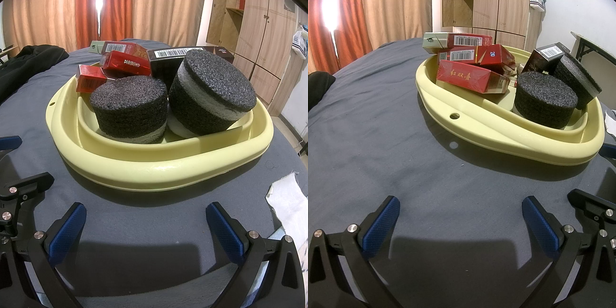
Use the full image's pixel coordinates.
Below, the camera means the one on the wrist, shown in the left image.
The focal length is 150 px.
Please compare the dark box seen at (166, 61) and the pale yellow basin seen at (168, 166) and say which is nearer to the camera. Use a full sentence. The dark box seen at (166, 61) and the pale yellow basin seen at (168, 166) differ in depth, and the closer of them is the pale yellow basin.
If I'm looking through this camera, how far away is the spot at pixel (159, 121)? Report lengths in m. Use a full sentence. The spot at pixel (159, 121) is at a depth of 0.120 m.
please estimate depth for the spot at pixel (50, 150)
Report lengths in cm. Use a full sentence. The spot at pixel (50, 150) lies at roughly 14.2 cm from the camera.
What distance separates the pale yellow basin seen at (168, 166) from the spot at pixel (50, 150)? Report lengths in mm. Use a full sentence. distance from the pale yellow basin seen at (168, 166) to the spot at pixel (50, 150) is roughly 139 mm
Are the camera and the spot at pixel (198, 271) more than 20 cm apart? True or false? false
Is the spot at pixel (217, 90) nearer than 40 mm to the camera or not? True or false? false
